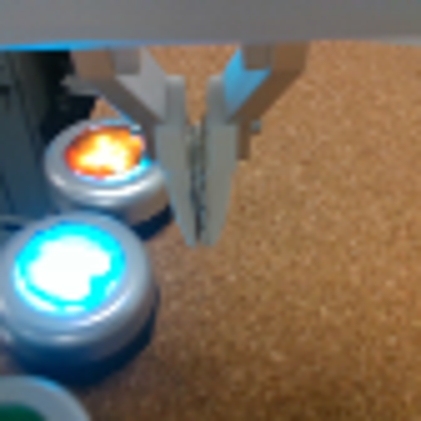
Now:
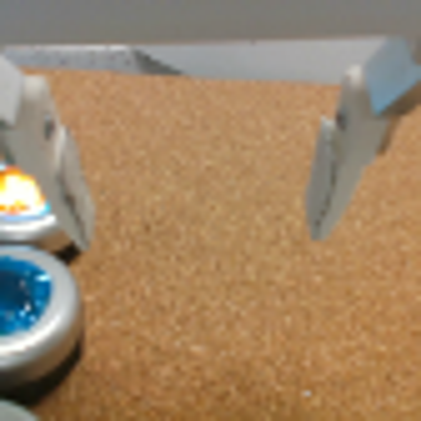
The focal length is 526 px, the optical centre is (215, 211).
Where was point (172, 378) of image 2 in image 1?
[244, 384]
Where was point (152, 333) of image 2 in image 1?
[229, 327]
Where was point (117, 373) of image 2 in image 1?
[184, 367]
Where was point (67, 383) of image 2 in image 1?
[131, 368]
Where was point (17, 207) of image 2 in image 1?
[105, 171]
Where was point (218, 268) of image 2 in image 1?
[315, 263]
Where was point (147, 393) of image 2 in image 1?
[214, 396]
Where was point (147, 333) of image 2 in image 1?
[223, 326]
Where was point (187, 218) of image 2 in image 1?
[290, 200]
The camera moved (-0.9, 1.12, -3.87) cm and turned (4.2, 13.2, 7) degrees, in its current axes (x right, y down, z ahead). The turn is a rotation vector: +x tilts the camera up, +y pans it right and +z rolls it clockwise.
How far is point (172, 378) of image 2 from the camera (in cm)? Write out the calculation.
Match in image 1: (244, 384)
Lens distortion: small
With the camera's turn undone = (244, 384) rotated by (-4.2, -13.2, -7) degrees = (146, 432)
Parallax in y = 432 - 378 = 54 px
Pixels from centre = 432 - 211 = 221 px
Depth = (focal length * move down - pixels from centre * move ahead) / parallax = (526 * 1.12 - 221 * (-3.87)) / 54 = (589.12 - (-855.27)) / 54 = 1444.39 / 54 = 26.7 cm
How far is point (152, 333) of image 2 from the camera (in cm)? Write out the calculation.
Match in image 1: (229, 327)
Lens distortion: small
With the camera's turn undone = (229, 327) rotated by (-4.2, -13.2, -7) degrees = (123, 376)
Parallax in y = 376 - 333 = 43 px
Pixels from centre = 376 - 211 = 165 px
Depth = (focal length * move down - pixels from centre * move ahead) / parallax = (526 * 1.12 - 165 * (-3.87)) / 43 = (589.12 - (-638.55)) / 43 = 1227.67 / 43 = 28.6 cm
